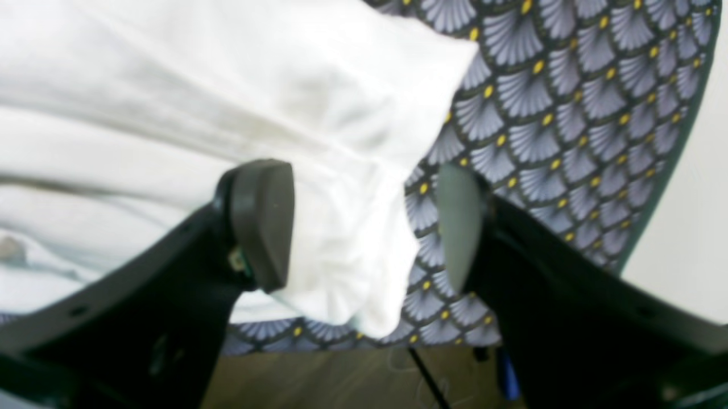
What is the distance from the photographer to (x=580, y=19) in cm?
16.3

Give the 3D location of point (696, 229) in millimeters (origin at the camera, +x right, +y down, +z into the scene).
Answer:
(298, 22, 275)

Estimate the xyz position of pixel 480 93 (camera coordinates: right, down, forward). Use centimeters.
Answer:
(6.0, -5.9, 16.3)

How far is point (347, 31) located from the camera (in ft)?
0.430

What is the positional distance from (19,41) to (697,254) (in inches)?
19.10

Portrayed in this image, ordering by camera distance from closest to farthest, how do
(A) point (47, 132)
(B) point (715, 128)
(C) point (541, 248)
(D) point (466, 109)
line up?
(C) point (541, 248), (A) point (47, 132), (D) point (466, 109), (B) point (715, 128)

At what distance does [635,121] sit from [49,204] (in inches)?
12.34

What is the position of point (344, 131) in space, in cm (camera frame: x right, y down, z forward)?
(-1.0, -3.5, 14.8)

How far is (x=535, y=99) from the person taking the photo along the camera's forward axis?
0.173 m

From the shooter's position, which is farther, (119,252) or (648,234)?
(648,234)

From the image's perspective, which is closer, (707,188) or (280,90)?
(280,90)

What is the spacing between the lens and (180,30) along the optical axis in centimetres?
11.6

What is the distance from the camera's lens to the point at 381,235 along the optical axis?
6.70 inches

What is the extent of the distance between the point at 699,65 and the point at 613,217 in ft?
0.367

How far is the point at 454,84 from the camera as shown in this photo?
0.155 meters

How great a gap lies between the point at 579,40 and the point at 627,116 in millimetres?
68

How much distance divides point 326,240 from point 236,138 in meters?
0.064

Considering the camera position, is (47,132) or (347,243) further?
(347,243)

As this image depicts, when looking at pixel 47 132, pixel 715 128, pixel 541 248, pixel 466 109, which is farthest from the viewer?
pixel 715 128

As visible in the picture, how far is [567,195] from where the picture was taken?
0.680 feet

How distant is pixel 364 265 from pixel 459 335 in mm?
108

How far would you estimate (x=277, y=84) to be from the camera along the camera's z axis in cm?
13.1

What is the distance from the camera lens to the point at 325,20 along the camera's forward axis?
0.127 metres
